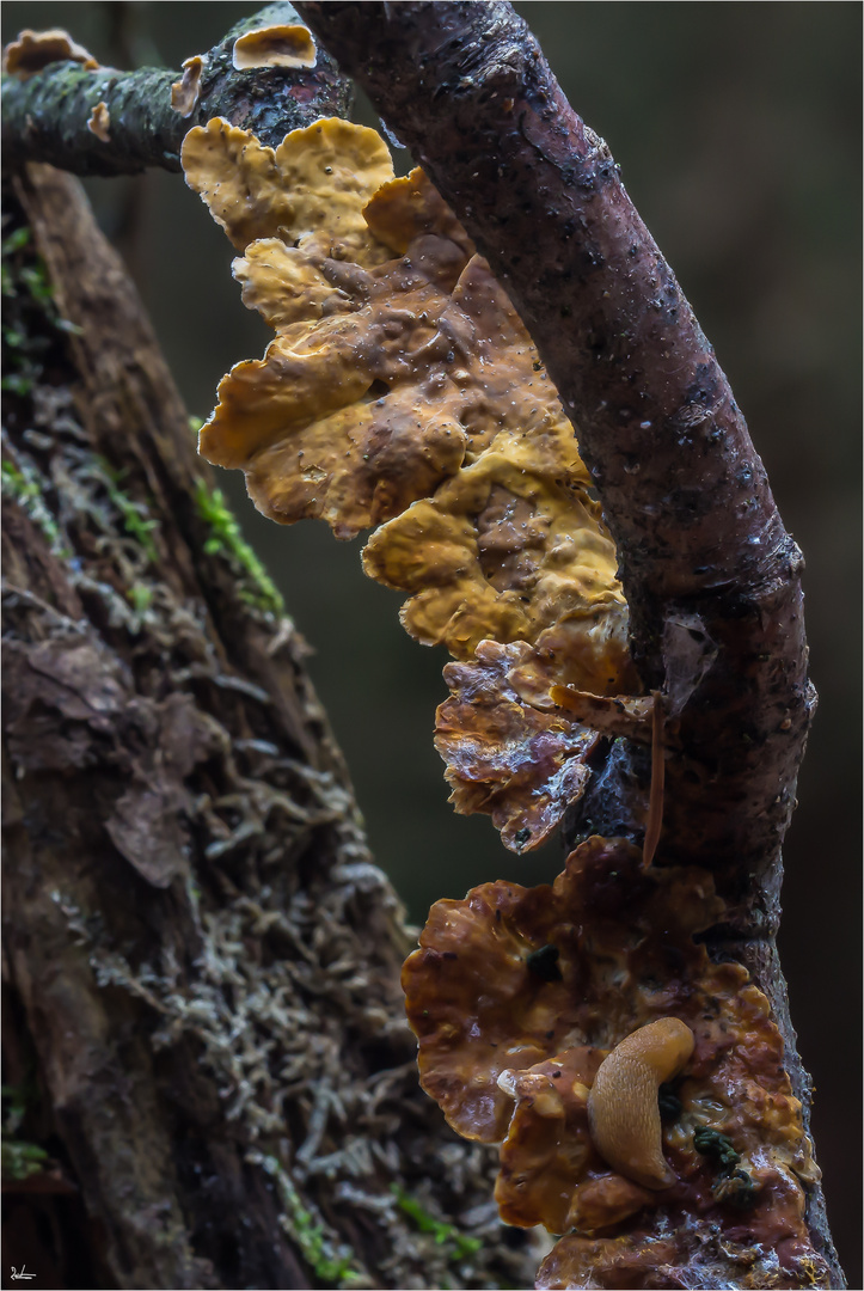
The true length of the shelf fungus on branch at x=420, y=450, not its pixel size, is 107 millimeters.
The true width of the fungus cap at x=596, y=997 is 63 millimeters.
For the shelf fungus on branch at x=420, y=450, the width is 43 millimeters.
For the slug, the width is 8 millimeters.
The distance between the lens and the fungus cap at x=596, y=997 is 158 millimeters.
